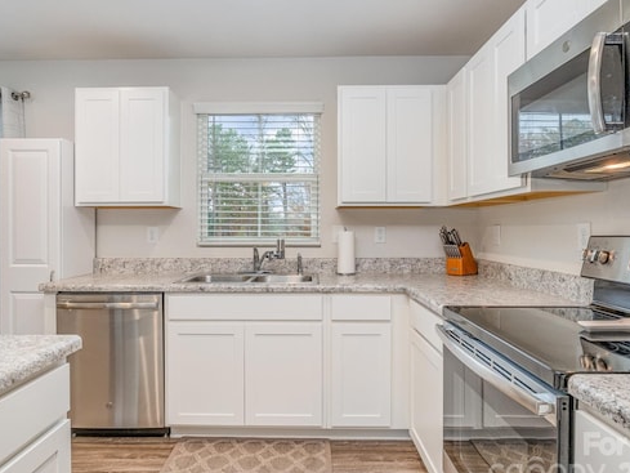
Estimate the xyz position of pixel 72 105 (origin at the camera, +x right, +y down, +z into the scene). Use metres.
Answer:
(-1.82, -0.98, 3.12)

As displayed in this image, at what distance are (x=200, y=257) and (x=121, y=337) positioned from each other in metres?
0.85

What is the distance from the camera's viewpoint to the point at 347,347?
2.41 m

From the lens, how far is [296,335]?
7.92 feet

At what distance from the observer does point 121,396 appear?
2.42 meters

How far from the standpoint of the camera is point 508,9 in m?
2.47

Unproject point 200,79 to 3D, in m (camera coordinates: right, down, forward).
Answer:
(-0.85, -1.16, 3.10)

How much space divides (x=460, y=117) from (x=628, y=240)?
1166 mm

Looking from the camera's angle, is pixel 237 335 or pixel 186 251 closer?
pixel 237 335

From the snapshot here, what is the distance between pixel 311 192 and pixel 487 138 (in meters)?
1.40

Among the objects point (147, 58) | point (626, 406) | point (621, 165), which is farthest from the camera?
point (147, 58)

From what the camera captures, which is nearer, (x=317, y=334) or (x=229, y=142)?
(x=317, y=334)

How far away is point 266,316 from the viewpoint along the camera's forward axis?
2.41 metres

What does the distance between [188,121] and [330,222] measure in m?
1.28

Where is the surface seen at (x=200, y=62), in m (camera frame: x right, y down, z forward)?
(-0.85, -1.28, 3.10)

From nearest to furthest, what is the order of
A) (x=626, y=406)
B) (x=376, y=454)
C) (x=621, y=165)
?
(x=626, y=406), (x=621, y=165), (x=376, y=454)

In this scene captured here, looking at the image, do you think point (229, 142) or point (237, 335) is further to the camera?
point (229, 142)

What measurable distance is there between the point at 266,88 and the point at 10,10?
5.22 ft

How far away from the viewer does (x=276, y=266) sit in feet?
10.1

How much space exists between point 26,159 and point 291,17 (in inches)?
75.4

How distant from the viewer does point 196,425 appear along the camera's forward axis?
242 centimetres

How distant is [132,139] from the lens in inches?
109

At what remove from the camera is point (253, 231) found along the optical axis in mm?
3147
